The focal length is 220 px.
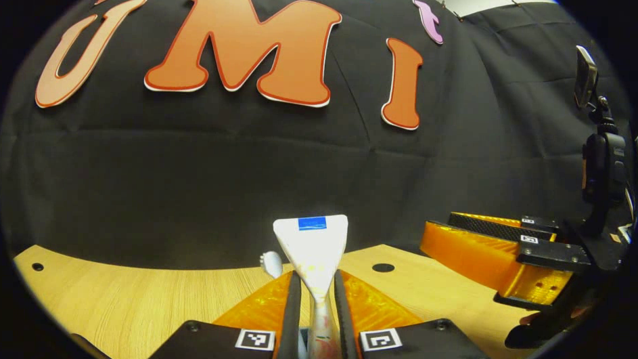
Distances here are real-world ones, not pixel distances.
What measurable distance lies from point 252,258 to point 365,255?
293 mm

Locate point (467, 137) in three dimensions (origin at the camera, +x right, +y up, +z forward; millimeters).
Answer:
(605, 193, 718)

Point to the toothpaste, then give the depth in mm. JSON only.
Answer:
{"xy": [312, 248], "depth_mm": 142}

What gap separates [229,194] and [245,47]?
33.9 cm

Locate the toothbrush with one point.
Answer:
(271, 263)

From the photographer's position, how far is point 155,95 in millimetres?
283

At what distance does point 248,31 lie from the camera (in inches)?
13.10

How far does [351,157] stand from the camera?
513 millimetres

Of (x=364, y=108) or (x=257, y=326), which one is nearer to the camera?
(x=257, y=326)

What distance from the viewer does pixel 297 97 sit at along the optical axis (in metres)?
0.422

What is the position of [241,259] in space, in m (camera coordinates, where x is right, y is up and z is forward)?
(-0.172, -0.201, 0.428)

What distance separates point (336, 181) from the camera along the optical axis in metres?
0.505

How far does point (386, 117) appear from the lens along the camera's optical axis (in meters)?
0.538

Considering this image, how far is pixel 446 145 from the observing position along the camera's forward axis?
2.289 feet

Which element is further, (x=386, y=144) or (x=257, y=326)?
(x=386, y=144)

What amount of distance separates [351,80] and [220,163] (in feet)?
1.227

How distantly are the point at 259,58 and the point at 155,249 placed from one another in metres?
0.489

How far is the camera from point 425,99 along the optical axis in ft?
2.023

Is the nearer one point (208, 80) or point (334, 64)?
point (208, 80)
